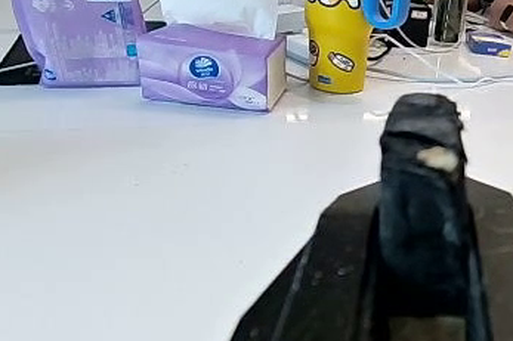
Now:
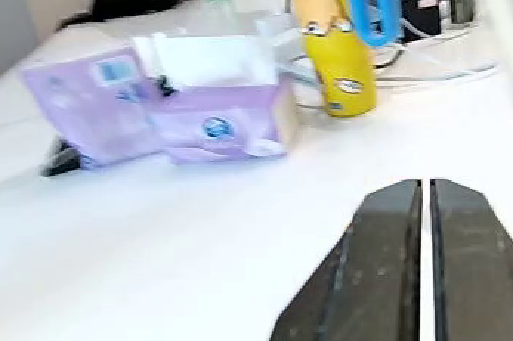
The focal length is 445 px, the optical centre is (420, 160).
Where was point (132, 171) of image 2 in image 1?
[99, 96]
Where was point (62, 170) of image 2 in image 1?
[15, 83]
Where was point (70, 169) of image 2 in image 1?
[24, 83]
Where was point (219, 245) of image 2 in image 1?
[200, 171]
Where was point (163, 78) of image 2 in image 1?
[149, 15]
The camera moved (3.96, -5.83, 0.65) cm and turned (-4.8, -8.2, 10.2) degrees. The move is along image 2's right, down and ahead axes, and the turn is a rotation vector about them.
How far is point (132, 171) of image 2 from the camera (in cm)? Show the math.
In image 1: (99, 96)
Lens distortion: small
With the camera's turn undone = (99, 96) rotated by (4.8, 8.2, -10.2) degrees = (176, 113)
Parallax in y = 113 - 171 = -58 px
Pixels from centre = 113 - 160 = -47 px
Depth = (focal length * move down - pixels from centre * move ahead) / parallax = (445 * (-5.83) - (-47) * 0.65) / (-58) = (-2594.35 - (-30.55)) / (-58) = -2563.8 / (-58) = 44.2 cm
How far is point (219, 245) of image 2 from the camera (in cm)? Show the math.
In image 1: (200, 171)
Lens distortion: small
With the camera's turn undone = (200, 171) rotated by (4.8, 8.2, -10.2) degrees = (276, 165)
Parallax in y = 165 - 245 = -80 px
Pixels from centre = 165 - 160 = 5 px
Depth = (focal length * move down - pixels from centre * move ahead) / parallax = (445 * (-5.83) - 5 * 0.65) / (-80) = (-2594.35 - 3.25) / (-80) = -2597.6 / (-80) = 32.5 cm
